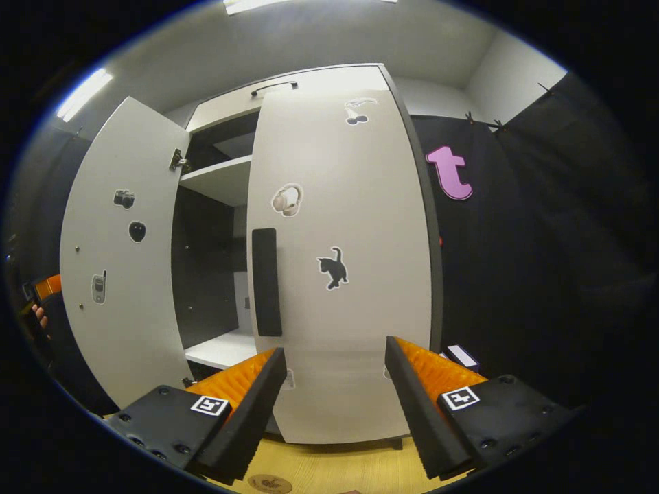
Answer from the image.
Query: What's the distance to the small box near (461, 356) from the camera position in cm? Digits only.
Result: 42.9
Query: Compute the depth difference, pixel (175, 290) minus pixel (266, 286). In cm, please. Digits only.
Result: 15.2
Query: Looking at this photo, would you say pixel (224, 158) is nearer to the camera than pixel (355, 242)? (yes/no)
Result: no
Query: Camera distance of pixel (469, 320) in cm? Digits only.
Result: 69.1
Query: whether pixel (174, 147) is farther from the viewer than pixel (285, 237)
(yes/no)
Result: yes
